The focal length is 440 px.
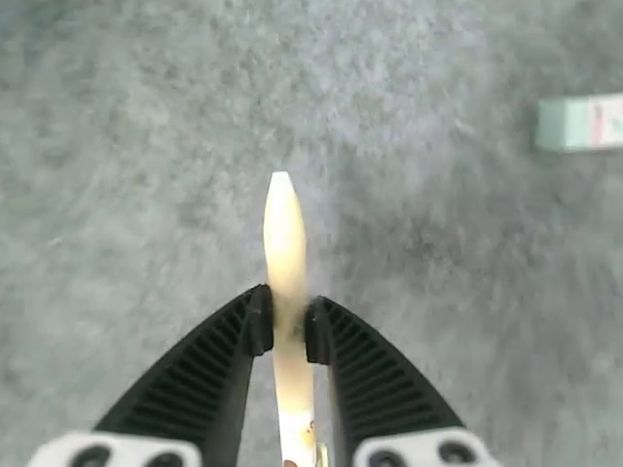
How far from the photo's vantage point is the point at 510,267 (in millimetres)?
171

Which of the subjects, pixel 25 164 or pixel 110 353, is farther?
pixel 110 353

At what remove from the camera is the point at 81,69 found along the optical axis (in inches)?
5.36

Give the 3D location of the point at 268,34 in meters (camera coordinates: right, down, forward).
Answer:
(-0.017, -0.063, 0.139)

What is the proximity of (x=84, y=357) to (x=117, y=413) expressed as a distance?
9.9 cm

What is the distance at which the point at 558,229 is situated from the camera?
0.169 metres

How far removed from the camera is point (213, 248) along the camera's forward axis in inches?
6.14

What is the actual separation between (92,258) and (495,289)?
14.9 cm

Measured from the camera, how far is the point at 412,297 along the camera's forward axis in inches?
6.67

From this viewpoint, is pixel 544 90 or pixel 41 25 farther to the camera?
pixel 544 90

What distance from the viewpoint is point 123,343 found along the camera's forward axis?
0.162 metres

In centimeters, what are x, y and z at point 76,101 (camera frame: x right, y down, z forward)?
(-7.7, -4.2, 13.9)

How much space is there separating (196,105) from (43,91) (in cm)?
4.6

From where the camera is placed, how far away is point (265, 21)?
138mm

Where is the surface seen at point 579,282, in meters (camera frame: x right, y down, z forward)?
(0.103, 0.019, 0.176)

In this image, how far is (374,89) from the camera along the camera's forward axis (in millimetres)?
147

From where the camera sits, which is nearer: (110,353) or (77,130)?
(77,130)

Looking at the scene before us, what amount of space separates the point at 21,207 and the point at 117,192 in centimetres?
3.1

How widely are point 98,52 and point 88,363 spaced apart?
0.357 feet

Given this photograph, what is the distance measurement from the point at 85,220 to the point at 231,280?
0.173 feet

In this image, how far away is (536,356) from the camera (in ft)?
0.600

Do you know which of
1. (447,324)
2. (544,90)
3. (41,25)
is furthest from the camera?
(447,324)

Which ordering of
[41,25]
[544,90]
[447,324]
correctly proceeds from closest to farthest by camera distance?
[41,25] → [544,90] → [447,324]
